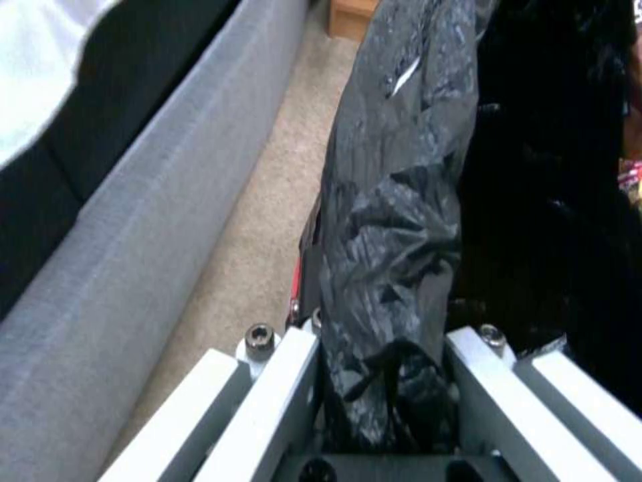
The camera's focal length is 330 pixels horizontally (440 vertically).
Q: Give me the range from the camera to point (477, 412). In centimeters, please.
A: 7.7 cm from the camera.
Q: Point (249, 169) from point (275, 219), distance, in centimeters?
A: It comes to 8.4 cm.
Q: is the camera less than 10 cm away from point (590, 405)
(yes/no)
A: Yes
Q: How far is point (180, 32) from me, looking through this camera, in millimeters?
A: I'd say 388 mm.
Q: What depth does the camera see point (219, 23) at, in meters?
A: 0.462 m.
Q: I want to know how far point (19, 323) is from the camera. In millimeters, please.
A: Point (19, 323) sits about 253 mm away.
